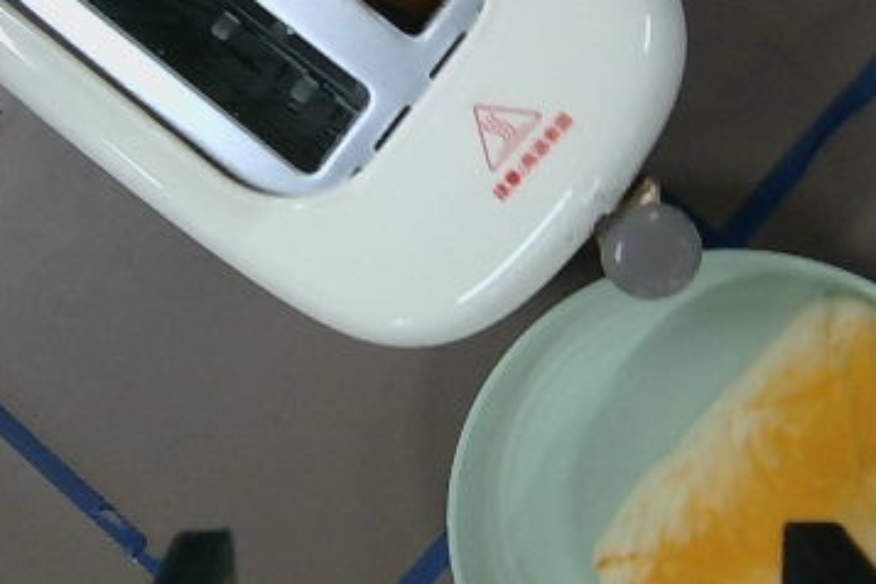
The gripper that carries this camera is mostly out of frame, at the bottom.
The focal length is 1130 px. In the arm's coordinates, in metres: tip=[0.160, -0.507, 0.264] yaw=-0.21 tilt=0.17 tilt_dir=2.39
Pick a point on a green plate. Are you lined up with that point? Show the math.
Green plate: at (592, 398)
Where the gripper would land: (555, 321)
Error right in the image ≈ 0.013 m
Error up in the image ≈ -0.031 m
Image right, in the arm's axes = (cos(yaw), sin(yaw)) = (cos(-0.21), sin(-0.21)) = (0.978, -0.208)
Image up, in the arm's axes = (-sin(yaw), cos(yaw)) = (0.208, 0.978)
Move = error right × image right + error up × image up = 0.013 × (0.978, -0.208) + (-0.031) × (0.208, 0.978) = (0.006, -0.033) m
New position = tip + move = (0.160, -0.507) + (0.006, -0.033) = (0.166, -0.540) m
Distance to move = √(0.006² + (-0.033)²) = 0.034 m
Lined up (within 0.02 m)? 0.034 ≥ 0.02, so no
